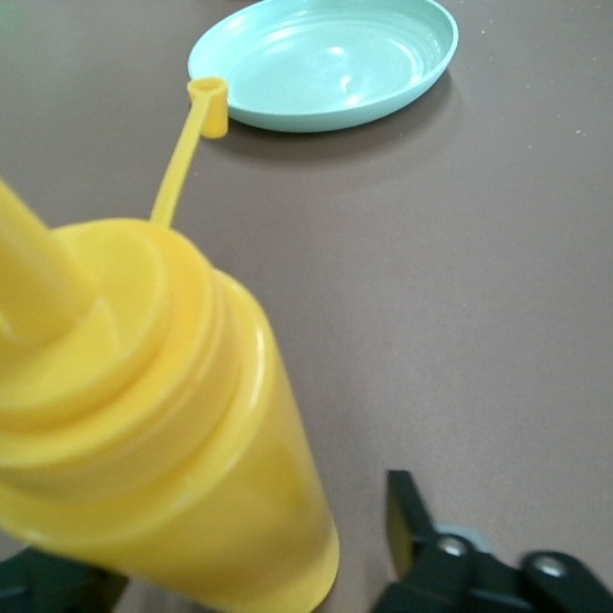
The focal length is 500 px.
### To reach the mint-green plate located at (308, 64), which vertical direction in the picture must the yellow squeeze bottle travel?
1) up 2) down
1

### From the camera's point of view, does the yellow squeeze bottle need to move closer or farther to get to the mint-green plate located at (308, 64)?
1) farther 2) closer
1

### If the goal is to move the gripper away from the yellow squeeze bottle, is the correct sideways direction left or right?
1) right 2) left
1

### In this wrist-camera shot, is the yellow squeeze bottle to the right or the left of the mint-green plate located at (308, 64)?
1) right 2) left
2

